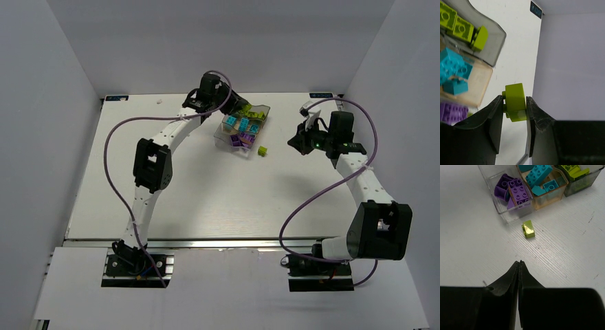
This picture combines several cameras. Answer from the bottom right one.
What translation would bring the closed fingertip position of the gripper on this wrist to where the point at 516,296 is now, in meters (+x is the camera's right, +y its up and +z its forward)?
(0.001, 0.004, -0.109)

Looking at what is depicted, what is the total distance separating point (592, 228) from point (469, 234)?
30.5 centimetres

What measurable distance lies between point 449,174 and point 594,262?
462 millimetres

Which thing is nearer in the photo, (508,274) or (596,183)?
(508,274)

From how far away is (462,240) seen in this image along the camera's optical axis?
350 mm

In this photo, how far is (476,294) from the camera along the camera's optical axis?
0.108ft

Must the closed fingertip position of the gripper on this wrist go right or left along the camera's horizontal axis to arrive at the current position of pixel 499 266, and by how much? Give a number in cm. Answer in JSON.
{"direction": "left", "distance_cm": 5.2}

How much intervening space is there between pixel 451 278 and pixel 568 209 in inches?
13.23

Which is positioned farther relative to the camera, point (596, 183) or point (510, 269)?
point (596, 183)

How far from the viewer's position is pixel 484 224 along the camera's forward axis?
351 mm

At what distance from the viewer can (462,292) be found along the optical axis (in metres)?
0.033

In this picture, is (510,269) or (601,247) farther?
(601,247)

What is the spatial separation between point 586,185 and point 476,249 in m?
0.311

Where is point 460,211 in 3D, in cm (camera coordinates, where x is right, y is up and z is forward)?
(-16.8, 9.6, 36.8)

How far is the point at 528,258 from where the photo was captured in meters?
0.320

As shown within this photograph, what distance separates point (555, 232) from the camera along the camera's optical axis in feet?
1.065

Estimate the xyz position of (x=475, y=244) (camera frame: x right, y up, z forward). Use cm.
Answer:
(-11.9, 0.7, 34.3)

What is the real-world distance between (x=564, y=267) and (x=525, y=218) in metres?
0.153

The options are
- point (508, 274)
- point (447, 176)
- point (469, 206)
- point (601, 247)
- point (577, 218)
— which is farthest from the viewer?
point (447, 176)

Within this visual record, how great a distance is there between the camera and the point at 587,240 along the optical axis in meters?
0.312

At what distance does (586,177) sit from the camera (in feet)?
0.929

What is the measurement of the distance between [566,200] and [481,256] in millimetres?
256

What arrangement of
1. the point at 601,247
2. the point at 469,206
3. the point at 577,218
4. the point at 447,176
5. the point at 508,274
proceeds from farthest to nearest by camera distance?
the point at 447,176 > the point at 469,206 > the point at 577,218 > the point at 601,247 > the point at 508,274

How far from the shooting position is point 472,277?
32.7 cm

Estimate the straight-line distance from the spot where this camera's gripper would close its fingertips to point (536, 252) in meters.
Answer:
0.175

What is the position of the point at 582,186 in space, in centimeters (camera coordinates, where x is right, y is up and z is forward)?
(14.2, 14.5, 31.4)

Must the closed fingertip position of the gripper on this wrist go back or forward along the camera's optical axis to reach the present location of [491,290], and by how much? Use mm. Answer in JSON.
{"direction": "back", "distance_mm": 76}
